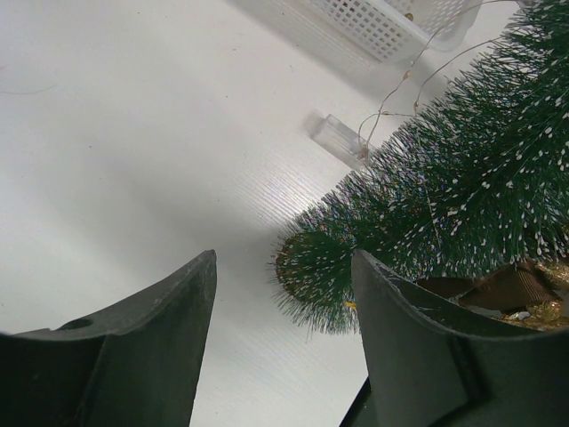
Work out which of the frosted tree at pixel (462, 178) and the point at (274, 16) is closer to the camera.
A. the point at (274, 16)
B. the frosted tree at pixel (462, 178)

B

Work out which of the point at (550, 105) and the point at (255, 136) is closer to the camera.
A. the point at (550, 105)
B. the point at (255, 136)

A

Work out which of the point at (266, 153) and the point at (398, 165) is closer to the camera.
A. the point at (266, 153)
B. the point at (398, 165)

B

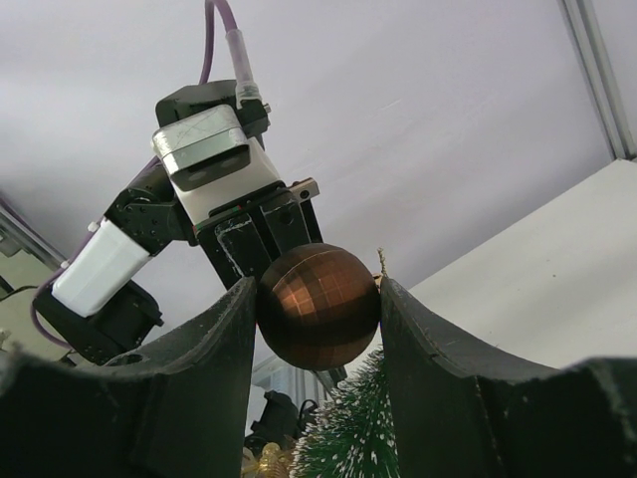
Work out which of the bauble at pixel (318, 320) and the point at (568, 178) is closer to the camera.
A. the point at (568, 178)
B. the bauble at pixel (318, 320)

B

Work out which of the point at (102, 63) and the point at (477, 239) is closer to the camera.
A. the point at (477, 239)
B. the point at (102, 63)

B

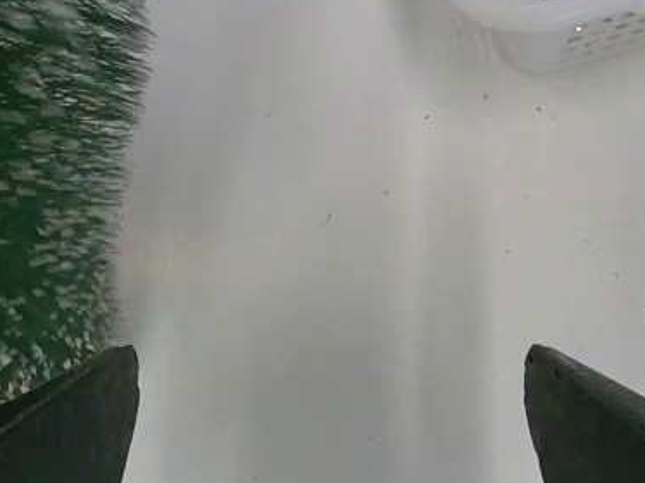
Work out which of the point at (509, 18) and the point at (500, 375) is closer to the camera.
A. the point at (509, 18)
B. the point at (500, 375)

A

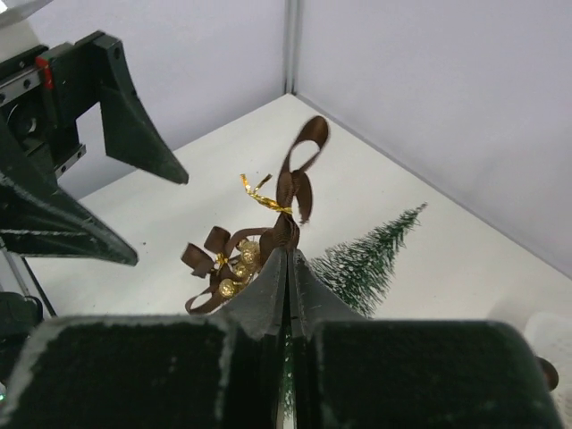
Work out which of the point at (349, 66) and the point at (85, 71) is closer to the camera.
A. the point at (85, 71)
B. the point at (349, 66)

A

